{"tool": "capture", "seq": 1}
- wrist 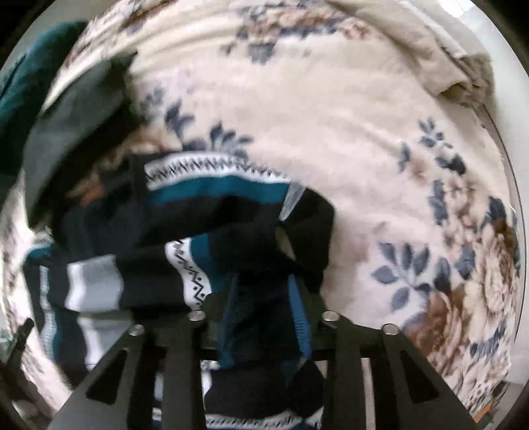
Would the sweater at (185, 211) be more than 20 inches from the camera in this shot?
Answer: no
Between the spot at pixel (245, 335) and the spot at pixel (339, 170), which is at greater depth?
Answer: Between the spot at pixel (245, 335) and the spot at pixel (339, 170), the object deeper in the scene is the spot at pixel (339, 170).
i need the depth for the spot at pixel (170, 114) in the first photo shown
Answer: The distance from the camera to the spot at pixel (170, 114) in the first photo shown is 7.4 inches.
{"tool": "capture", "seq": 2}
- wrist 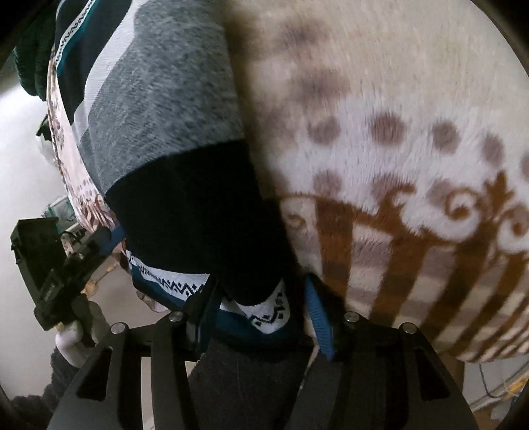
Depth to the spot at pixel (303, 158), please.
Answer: The camera is separated from the spot at pixel (303, 158) by 2.9 inches.
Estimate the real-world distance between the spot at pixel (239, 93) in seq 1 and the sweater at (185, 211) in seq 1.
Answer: The vector from the spot at pixel (239, 93) in seq 1 to the sweater at (185, 211) in seq 1 has a length of 5.5 inches.
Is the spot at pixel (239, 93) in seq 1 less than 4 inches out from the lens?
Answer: no
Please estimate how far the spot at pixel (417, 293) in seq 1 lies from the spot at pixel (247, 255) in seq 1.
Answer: The distance from the spot at pixel (417, 293) in seq 1 to the spot at pixel (247, 255) in seq 1 is 6.9 inches.
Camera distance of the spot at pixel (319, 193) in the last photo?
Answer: The spot at pixel (319, 193) in the last photo sits 3.0 inches from the camera.
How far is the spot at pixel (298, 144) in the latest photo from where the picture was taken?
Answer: The distance from the camera to the spot at pixel (298, 144) in the latest photo is 2.8 inches.
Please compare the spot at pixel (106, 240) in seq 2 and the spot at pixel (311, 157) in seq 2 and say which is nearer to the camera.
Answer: Of the spot at pixel (106, 240) in seq 2 and the spot at pixel (311, 157) in seq 2, the shallower in depth is the spot at pixel (311, 157) in seq 2.
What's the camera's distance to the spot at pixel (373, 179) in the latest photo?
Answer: The spot at pixel (373, 179) in the latest photo appears at a camera distance of 2.5 inches.
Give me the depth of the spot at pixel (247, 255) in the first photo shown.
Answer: The distance between the camera and the spot at pixel (247, 255) in the first photo shown comes out to 5.5 inches.
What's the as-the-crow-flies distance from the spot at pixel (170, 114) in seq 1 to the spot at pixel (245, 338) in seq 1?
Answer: Measured point to point, the spot at pixel (170, 114) in seq 1 and the spot at pixel (245, 338) in seq 1 are 9.2 inches apart.
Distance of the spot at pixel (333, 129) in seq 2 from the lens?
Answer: The spot at pixel (333, 129) in seq 2 lies at roughly 2.4 inches from the camera.
